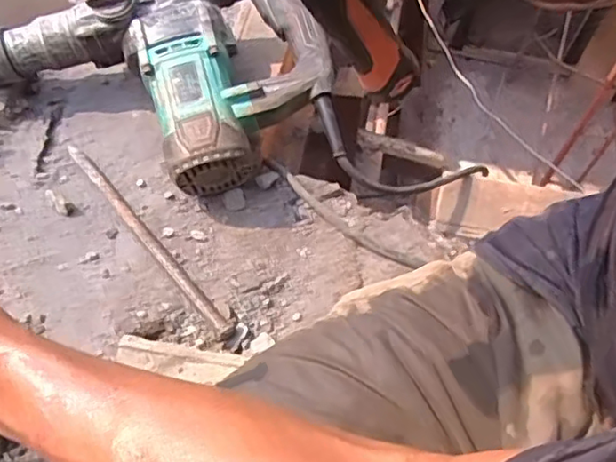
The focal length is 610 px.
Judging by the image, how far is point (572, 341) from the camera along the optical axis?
39.6 cm

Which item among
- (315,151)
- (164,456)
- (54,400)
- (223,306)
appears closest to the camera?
(164,456)

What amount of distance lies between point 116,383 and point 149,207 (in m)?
0.36

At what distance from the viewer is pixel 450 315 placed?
0.43 metres

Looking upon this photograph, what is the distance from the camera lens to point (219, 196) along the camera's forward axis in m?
0.62

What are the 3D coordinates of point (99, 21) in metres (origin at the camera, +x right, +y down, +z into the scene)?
(-0.207, -0.207, 0.612)

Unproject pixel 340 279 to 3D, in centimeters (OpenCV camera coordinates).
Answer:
(3.2, 4.6, 58.9)

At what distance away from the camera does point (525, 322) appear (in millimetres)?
417

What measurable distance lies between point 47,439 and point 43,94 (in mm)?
509

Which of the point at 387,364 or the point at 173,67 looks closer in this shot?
the point at 387,364

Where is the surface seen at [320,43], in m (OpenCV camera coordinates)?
(0.012, -0.183, 0.599)

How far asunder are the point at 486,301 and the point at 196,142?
0.944ft

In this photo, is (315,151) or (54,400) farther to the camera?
(315,151)

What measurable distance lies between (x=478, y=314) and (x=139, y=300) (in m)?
0.30

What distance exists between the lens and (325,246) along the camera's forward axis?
608 mm

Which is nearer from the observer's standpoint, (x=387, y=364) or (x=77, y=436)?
(x=77, y=436)

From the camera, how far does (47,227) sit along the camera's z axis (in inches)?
23.60

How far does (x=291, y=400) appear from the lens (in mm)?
407

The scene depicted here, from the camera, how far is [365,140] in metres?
1.14

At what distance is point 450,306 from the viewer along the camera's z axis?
43.9cm

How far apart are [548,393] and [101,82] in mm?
566

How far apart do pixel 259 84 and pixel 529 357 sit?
34.6 cm

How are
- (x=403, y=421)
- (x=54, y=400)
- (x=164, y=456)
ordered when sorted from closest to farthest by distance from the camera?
(x=164, y=456) → (x=54, y=400) → (x=403, y=421)
